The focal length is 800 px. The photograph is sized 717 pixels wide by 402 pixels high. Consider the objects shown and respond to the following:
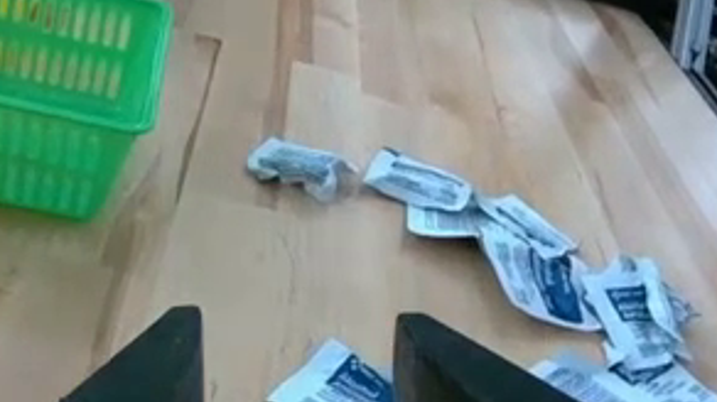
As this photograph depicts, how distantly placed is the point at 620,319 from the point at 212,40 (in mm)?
282

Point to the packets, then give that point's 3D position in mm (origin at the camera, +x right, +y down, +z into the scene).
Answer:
(548,270), at (85, 32, 382)

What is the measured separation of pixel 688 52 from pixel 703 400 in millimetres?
445

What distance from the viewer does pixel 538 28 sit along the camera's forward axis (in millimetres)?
679

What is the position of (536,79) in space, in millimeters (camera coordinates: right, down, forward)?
(123, -86, 592)

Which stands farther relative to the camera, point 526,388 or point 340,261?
point 340,261

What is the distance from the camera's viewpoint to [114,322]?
284 mm

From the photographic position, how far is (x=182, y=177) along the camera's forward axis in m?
0.37

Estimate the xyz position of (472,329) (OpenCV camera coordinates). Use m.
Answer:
(0.046, 0.054, 0.347)

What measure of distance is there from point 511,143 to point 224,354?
0.27 meters

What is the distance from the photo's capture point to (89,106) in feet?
1.23

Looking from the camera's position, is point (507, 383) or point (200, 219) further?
point (200, 219)

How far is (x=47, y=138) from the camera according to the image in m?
0.28

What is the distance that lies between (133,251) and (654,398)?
218 mm

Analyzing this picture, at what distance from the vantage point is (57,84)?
37.6 centimetres

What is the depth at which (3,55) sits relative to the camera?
1.199ft

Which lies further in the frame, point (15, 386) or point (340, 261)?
point (340, 261)

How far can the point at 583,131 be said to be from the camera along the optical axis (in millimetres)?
547
